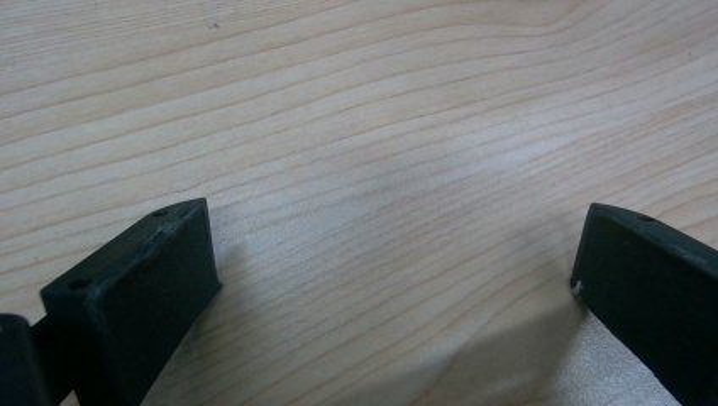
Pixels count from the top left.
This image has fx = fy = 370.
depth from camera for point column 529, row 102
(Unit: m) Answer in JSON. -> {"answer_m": 0.123}
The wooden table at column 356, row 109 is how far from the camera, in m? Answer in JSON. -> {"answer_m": 0.122}
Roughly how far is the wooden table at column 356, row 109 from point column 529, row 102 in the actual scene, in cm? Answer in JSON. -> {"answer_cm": 5.8}
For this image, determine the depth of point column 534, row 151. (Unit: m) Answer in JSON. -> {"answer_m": 0.116}
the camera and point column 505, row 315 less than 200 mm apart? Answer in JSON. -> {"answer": true}
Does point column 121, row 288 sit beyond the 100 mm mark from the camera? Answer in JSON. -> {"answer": false}
